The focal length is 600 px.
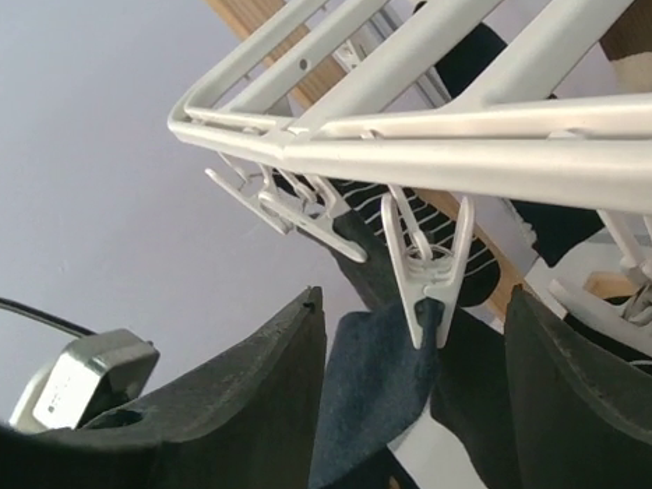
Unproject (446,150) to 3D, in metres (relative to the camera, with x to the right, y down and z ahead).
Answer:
(0.027, -0.021, 0.134)

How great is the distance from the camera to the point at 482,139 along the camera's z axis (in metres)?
0.135

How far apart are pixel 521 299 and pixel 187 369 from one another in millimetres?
678

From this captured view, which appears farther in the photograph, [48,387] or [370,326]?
[48,387]

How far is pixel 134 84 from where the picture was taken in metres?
0.708

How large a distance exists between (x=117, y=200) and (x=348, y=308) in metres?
0.319

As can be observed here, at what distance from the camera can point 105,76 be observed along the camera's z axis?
2.284ft

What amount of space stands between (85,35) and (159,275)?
0.274 meters

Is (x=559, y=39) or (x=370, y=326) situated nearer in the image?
(x=559, y=39)

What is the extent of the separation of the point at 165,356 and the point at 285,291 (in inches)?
6.35

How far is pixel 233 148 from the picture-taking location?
0.811 feet

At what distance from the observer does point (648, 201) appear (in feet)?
0.314

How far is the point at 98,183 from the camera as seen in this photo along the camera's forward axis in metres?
0.705

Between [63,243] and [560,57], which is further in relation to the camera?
[63,243]

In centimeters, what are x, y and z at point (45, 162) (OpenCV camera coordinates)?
(-29.1, -8.7, 68.3)

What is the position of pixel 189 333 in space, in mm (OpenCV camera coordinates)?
(-159, 106, 757)

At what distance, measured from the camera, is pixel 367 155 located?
0.528 feet

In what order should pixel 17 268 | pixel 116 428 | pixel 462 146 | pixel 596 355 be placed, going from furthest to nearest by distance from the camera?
pixel 17 268 → pixel 462 146 → pixel 596 355 → pixel 116 428

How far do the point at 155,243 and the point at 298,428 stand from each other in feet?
2.129

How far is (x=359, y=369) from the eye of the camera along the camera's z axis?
224 mm

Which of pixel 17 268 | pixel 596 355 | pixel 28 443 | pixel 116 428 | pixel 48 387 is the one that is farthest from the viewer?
pixel 17 268

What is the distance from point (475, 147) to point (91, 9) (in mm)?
666

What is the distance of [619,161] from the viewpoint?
0.319ft
